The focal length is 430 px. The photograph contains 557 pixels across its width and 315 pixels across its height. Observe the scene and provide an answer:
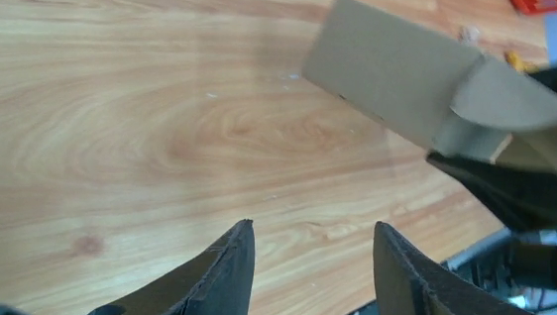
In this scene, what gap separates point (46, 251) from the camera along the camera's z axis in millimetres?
240

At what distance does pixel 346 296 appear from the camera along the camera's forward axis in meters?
0.375

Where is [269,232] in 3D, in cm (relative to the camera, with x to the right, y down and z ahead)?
(-0.7, 5.8, 33.0)

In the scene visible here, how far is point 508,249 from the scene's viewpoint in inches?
21.48

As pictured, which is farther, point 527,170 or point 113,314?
point 527,170

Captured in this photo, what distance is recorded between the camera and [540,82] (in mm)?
233

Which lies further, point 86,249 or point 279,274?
point 279,274

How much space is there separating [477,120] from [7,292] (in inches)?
10.13

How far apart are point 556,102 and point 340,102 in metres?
0.200

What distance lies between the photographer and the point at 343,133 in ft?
1.268

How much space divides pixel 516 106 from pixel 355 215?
20.2cm

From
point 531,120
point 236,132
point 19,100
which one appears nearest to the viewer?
point 531,120

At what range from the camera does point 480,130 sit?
0.809 ft

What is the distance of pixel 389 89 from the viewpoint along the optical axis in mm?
256

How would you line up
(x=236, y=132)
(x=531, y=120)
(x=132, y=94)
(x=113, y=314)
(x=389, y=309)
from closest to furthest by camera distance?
(x=113, y=314) < (x=389, y=309) < (x=531, y=120) < (x=132, y=94) < (x=236, y=132)

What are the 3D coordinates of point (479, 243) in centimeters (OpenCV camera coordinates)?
(25.8, 11.0, 52.5)

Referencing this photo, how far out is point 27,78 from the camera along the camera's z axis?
24.2cm

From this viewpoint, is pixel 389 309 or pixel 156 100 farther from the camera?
pixel 156 100

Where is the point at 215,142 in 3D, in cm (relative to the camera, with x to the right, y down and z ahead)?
(-4.3, -1.1, 30.7)

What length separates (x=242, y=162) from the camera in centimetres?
31.9

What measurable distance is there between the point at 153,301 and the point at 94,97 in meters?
0.210

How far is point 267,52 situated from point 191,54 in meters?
0.065

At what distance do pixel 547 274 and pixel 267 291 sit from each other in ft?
1.277
